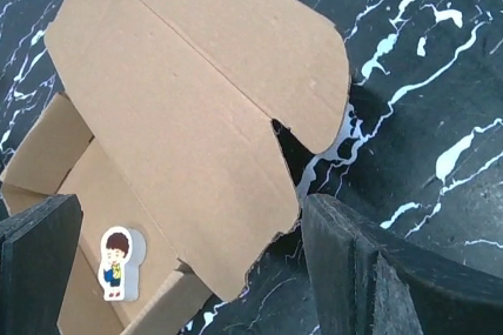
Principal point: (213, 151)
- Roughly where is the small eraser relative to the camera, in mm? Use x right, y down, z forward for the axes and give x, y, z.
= -63, 64, 321
